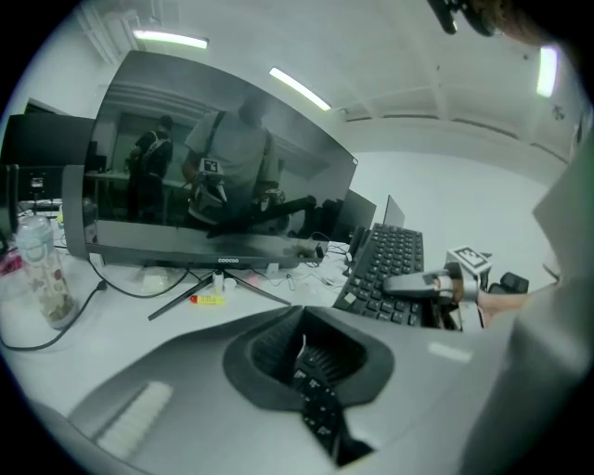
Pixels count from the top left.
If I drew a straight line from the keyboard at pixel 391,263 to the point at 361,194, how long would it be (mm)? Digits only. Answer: 2716
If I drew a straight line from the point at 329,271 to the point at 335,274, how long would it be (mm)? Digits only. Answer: 31
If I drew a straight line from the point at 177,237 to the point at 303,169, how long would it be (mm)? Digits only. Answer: 298
